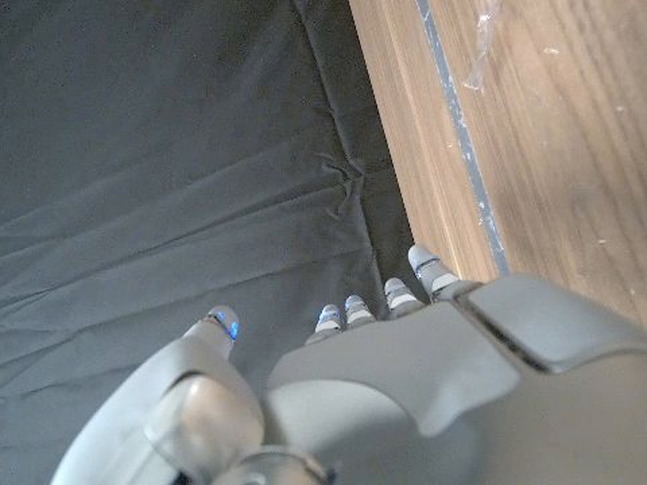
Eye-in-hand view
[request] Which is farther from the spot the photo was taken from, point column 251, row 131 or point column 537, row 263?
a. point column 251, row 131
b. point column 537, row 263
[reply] a. point column 251, row 131
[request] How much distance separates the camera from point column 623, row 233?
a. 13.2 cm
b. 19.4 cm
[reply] a. 13.2 cm
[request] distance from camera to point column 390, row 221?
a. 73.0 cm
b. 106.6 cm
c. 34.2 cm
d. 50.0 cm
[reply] d. 50.0 cm
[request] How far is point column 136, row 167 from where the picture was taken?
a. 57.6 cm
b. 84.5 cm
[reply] a. 57.6 cm
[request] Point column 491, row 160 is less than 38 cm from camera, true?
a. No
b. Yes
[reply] b. Yes
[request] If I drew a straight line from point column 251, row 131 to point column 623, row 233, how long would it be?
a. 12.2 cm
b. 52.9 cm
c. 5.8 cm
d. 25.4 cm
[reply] b. 52.9 cm
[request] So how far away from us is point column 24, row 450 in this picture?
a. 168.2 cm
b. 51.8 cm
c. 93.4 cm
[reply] b. 51.8 cm
